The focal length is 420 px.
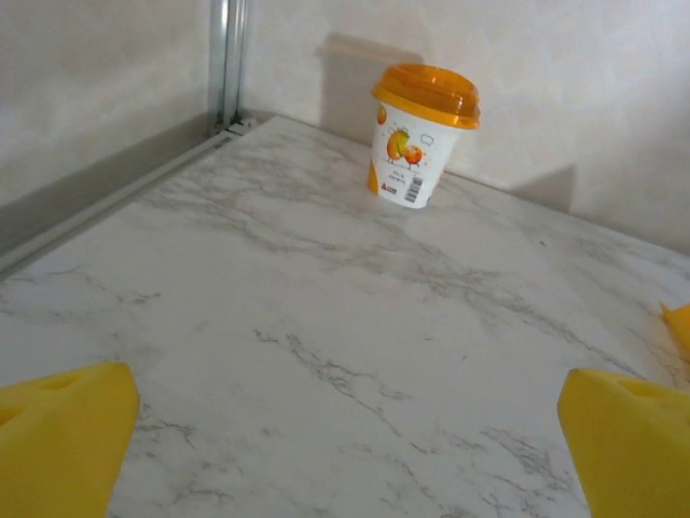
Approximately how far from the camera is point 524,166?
0.476 metres

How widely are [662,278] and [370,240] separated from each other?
29.8 cm

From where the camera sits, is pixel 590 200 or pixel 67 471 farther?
pixel 590 200

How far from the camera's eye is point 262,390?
0.221m

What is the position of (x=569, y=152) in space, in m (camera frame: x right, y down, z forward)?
(0.244, -0.113, 0.452)

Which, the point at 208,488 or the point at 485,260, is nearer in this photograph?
the point at 208,488

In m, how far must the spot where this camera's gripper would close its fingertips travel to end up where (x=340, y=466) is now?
0.124

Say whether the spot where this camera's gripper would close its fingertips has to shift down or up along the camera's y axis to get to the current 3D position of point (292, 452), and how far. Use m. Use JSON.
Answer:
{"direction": "down", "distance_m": 0.063}

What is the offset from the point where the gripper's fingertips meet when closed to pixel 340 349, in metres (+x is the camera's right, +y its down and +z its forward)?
(-0.003, 0.026, 0.159)

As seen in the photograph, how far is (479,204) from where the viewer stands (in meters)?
0.453

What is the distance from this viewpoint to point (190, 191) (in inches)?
13.93

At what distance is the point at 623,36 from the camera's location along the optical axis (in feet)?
1.253

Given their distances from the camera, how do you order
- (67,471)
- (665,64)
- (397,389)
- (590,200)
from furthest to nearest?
(590,200)
(665,64)
(397,389)
(67,471)

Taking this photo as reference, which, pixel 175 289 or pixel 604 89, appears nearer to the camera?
pixel 175 289

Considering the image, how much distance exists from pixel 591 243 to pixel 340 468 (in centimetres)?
37.3

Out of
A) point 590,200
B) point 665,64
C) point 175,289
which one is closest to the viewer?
point 175,289

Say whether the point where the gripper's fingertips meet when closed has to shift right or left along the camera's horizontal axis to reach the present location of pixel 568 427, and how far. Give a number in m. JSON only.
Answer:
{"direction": "right", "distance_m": 0.048}

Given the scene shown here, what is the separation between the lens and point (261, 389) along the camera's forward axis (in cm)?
22.2

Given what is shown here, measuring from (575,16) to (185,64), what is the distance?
1.279 feet

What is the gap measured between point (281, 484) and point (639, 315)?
32.6 cm

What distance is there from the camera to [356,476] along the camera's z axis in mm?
196

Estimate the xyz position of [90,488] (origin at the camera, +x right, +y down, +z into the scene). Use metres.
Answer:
(-0.048, 0.044, 0.079)

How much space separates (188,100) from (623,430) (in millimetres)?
509

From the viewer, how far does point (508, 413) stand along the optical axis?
0.242 metres

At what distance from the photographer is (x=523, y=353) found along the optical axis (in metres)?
0.285

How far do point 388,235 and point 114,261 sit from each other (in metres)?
0.211

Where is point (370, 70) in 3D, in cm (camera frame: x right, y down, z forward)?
(3.0, -20.9, 47.1)
